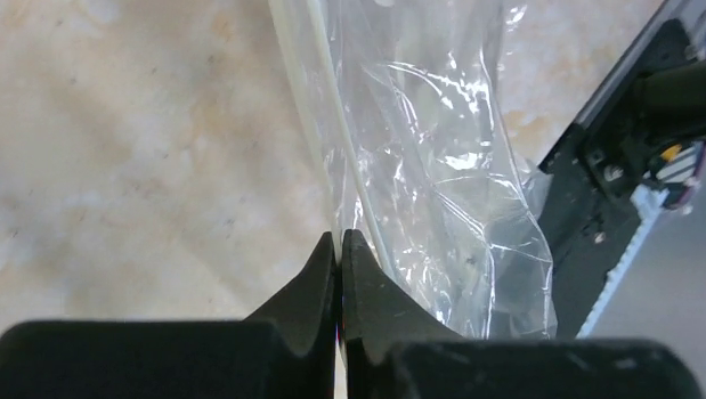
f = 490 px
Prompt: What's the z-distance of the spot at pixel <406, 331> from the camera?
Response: approx. 7.8 cm

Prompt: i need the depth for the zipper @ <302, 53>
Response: approx. 26.2 cm

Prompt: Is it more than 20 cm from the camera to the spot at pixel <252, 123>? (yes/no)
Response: yes

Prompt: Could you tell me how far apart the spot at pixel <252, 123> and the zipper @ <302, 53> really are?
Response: approx. 4.7 cm

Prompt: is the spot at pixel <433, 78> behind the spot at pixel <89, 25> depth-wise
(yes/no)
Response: yes

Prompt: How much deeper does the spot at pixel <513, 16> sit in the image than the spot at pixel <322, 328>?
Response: approx. 27.4 cm

